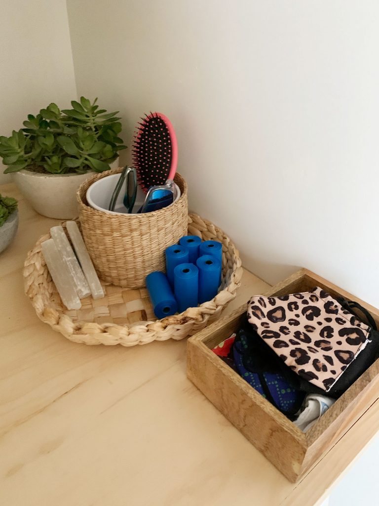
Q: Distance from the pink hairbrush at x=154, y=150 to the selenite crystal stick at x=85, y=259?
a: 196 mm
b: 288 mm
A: a
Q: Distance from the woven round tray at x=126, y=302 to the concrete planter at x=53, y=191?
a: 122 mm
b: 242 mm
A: b
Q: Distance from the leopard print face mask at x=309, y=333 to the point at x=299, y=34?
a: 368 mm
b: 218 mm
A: a
